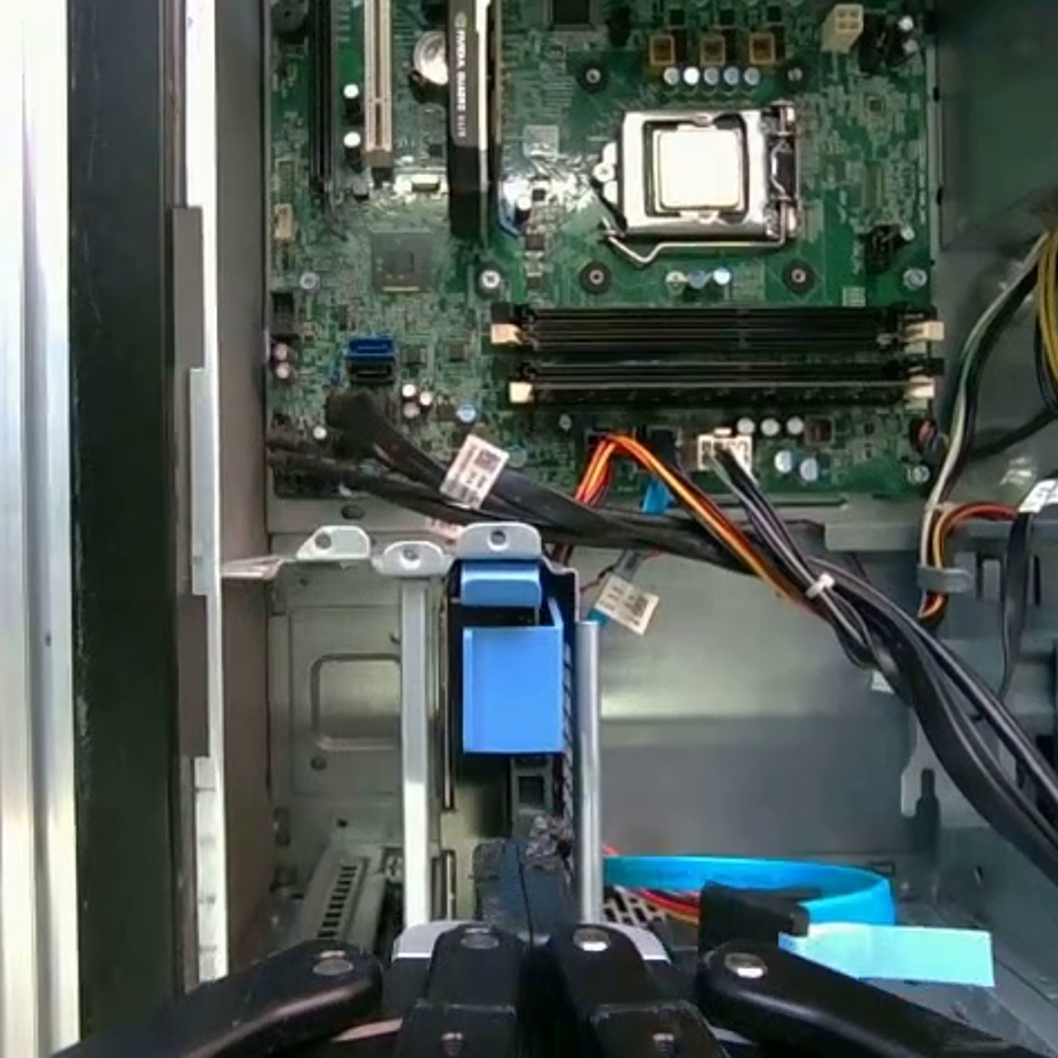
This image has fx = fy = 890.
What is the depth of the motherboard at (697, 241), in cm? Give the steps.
Real size ≈ 24.5 cm
Edge pixels: (271, 241), (929, 241)
Apparent size = 929 - 271 = 658 px
Depth = focal length × real size / apparent size = 890 × 24.5 / 658 = 33.1 cm
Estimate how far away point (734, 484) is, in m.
0.288
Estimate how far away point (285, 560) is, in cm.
18.9
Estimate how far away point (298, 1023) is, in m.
0.098
